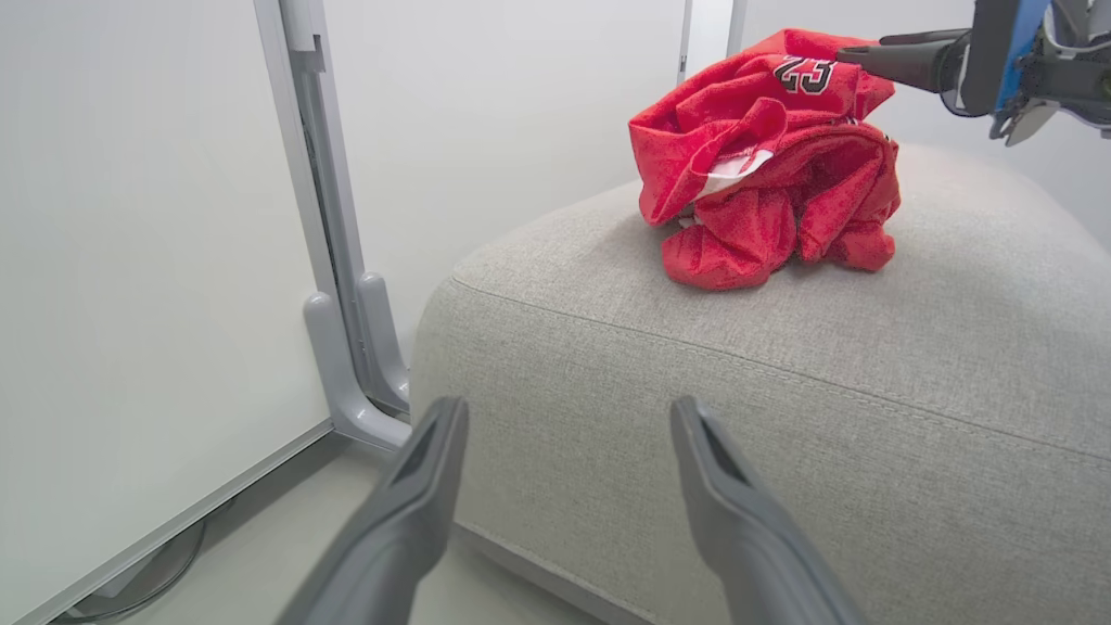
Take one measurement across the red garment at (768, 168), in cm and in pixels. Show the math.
Real size ≈ 14.2 cm
Opposite edges: (753, 47), (780, 265)
Size in pixels = √((780 - 753)² + (265 - 47)²) = 220 px
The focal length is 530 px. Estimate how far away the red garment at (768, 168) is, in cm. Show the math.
Distance from the camera = focal length · real size / size in pixels = 530 · 14.2 / 220 = 34.2 cm
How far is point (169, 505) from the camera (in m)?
0.512
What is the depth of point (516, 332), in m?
0.373
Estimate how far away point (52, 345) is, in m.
0.396
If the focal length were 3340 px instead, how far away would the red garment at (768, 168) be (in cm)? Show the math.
Distance from the camera = focal length · real size / size in pixels = 3340 · 14.2 / 220 = 215.6 cm
